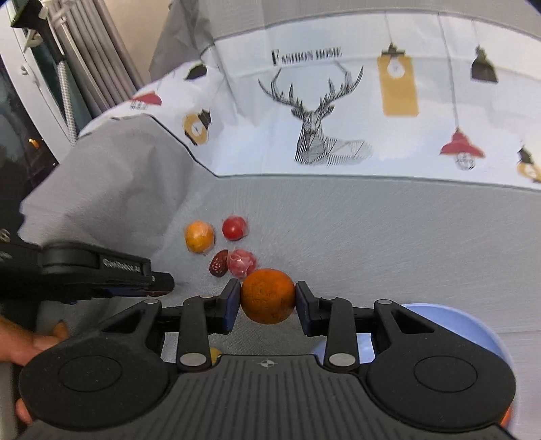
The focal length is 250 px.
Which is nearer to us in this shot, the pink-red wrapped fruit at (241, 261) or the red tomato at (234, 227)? The pink-red wrapped fruit
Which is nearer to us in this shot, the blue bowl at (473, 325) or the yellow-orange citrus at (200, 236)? The blue bowl
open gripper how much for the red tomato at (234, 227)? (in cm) 3.2 cm
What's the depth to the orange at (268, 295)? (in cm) 13.2 cm
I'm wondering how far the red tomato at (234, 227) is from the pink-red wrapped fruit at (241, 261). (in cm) 5.6 cm
